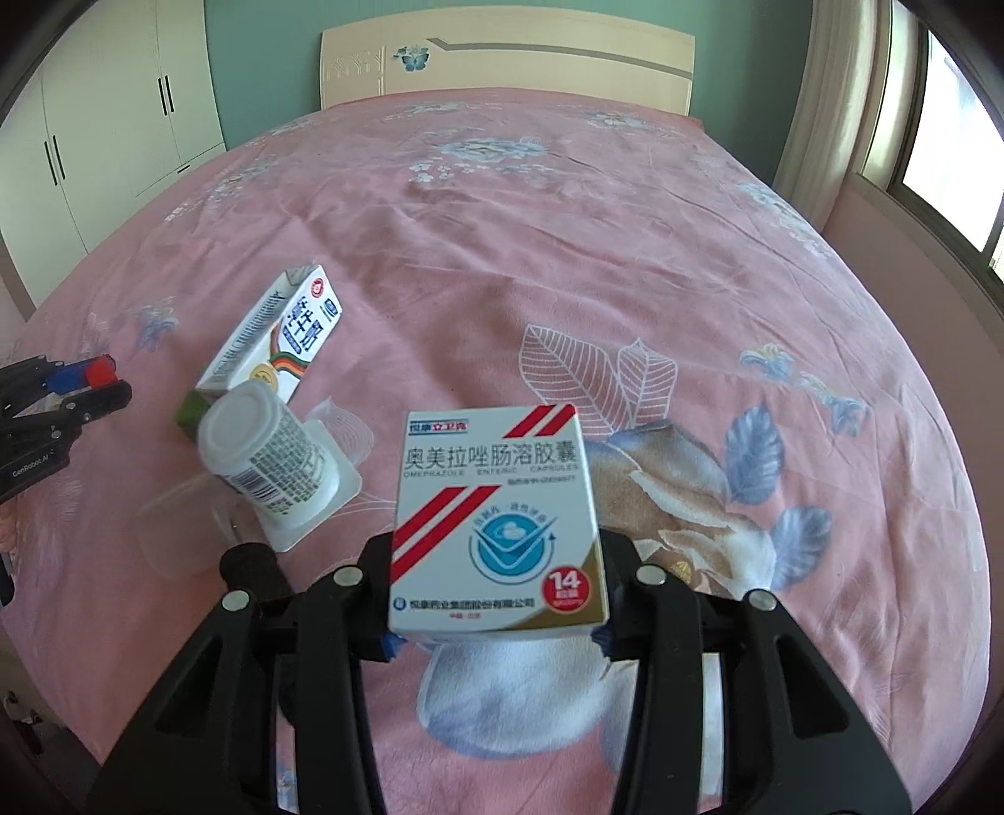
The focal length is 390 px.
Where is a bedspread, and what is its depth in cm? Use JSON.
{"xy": [627, 250], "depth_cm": 34.9}
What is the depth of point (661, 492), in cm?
18.5
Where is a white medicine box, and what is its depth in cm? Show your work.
Location: (495, 513)
Opposite edges: (396, 526), (596, 519)
Span in the image = √((596 − 396)² + (526 − 519)²) = 200 px
True span ≈ 4.3 cm
Depth = focal length × true span ÷ span in the image = 390 × 4.3 ÷ 200 = 8.4 cm
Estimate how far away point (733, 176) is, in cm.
63.6
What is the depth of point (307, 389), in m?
0.24
